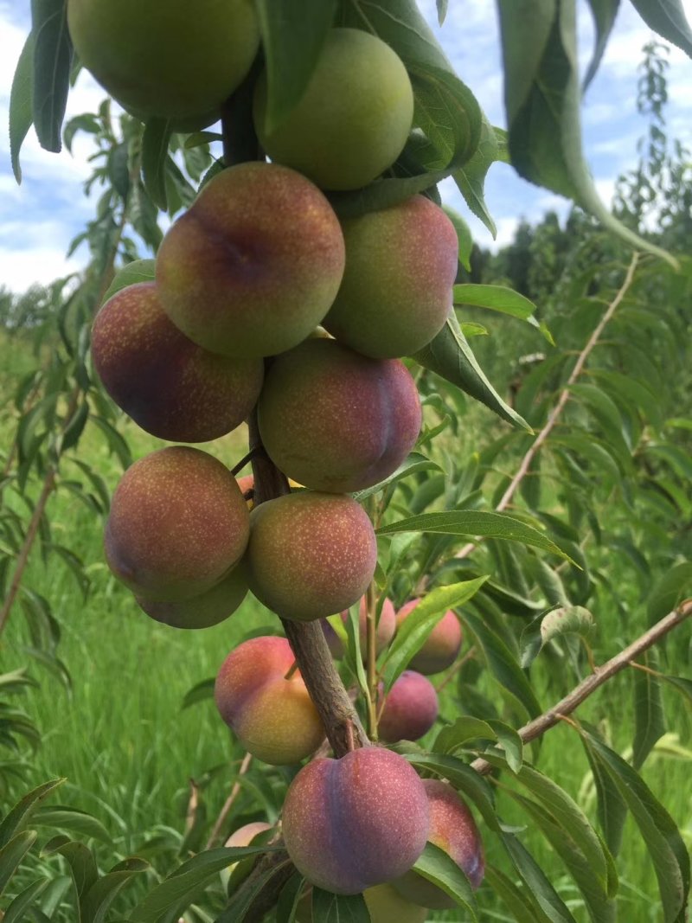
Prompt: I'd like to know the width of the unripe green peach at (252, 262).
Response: I'd say 4.8 cm.

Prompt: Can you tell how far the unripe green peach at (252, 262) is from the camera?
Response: It's 32.1 cm away.

